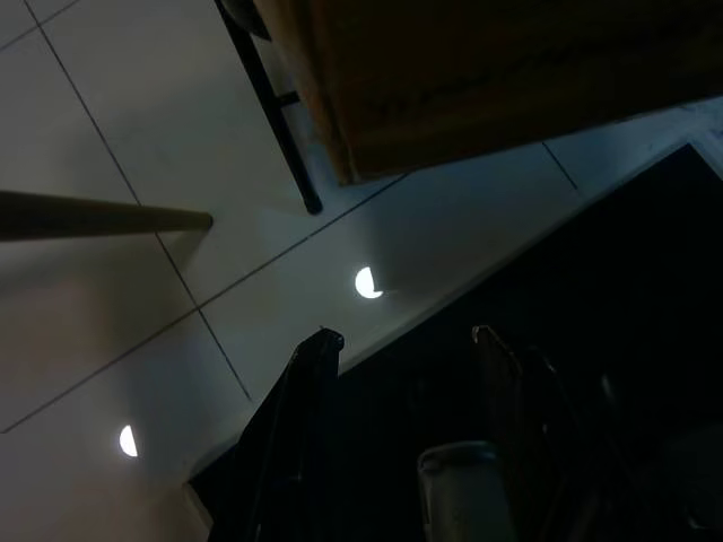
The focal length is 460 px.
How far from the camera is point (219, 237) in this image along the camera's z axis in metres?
0.748

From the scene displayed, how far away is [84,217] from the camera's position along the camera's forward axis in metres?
0.446

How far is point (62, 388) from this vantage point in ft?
2.531

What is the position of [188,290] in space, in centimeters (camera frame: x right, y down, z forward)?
(-29.1, 2.6, 75.0)

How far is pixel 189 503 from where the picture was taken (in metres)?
0.719

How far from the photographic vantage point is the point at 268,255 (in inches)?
29.05

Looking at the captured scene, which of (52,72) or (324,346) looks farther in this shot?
(52,72)

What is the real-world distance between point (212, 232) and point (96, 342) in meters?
0.272

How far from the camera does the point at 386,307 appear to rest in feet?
2.344

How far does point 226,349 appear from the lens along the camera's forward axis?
740mm

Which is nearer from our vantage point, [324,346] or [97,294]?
[324,346]

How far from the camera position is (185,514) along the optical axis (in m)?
0.719

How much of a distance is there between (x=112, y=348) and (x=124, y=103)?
416 millimetres

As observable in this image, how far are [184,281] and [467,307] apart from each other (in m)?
0.457

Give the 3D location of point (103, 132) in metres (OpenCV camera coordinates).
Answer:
(-0.449, -0.244, 0.779)

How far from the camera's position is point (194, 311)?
74.4 centimetres

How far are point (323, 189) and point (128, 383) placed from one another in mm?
451

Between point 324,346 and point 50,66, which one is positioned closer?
point 324,346

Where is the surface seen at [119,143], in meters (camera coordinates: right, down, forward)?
(-0.418, -0.222, 0.773)

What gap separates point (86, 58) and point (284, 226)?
47.0 cm

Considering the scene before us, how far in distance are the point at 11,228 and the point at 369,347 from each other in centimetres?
47.4
